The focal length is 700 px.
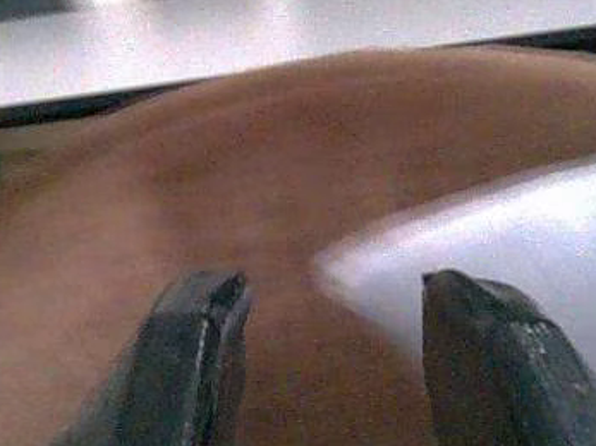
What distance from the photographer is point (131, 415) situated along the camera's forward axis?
0.065m

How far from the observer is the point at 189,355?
0.071 meters

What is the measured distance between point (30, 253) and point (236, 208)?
174mm

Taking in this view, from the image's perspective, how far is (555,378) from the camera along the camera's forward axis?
0.227ft

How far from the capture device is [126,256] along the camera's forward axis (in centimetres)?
58.4

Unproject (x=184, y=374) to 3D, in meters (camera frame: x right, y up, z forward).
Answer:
(-0.011, -0.015, 0.068)

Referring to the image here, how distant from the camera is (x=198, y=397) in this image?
0.066m

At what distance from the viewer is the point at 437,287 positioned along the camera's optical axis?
0.099 metres

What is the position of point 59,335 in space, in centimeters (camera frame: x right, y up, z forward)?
(-18.6, -8.8, 53.9)

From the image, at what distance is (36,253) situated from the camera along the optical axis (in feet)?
1.804

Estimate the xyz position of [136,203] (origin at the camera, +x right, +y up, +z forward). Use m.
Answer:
(-0.139, 0.017, 0.599)

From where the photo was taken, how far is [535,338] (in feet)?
0.246

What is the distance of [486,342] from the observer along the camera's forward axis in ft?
0.252
